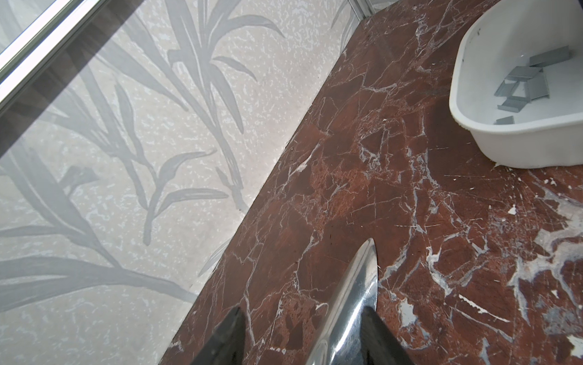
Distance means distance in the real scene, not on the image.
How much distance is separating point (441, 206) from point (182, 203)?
0.448 metres

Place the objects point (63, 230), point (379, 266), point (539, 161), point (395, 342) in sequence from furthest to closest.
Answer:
1. point (63, 230)
2. point (379, 266)
3. point (539, 161)
4. point (395, 342)

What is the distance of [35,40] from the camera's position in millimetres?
333

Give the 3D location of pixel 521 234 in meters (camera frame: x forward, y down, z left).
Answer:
(0.172, 0.038, -0.179)

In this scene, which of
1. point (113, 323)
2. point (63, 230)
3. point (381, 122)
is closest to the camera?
point (381, 122)

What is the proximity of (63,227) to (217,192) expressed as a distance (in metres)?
0.246

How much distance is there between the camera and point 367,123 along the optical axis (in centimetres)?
37.7

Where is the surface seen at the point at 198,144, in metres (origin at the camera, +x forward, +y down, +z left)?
(0.487, -0.072, 0.188)

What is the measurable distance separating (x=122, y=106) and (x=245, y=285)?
35.4 centimetres

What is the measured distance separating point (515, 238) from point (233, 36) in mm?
552

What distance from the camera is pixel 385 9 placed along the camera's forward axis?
1.826ft

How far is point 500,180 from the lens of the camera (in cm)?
20.1

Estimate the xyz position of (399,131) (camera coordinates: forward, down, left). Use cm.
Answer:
(31.8, -6.6, -15.1)

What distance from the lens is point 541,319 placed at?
5.65 inches

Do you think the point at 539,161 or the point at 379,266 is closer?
the point at 539,161

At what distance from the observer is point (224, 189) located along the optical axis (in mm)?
520

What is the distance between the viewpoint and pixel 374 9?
0.649 metres

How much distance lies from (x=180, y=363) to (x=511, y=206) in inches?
19.72

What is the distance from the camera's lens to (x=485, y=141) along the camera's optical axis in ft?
0.585

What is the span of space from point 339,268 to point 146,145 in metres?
0.396

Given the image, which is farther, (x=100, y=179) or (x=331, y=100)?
(x=331, y=100)

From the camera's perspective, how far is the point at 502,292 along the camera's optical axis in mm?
163
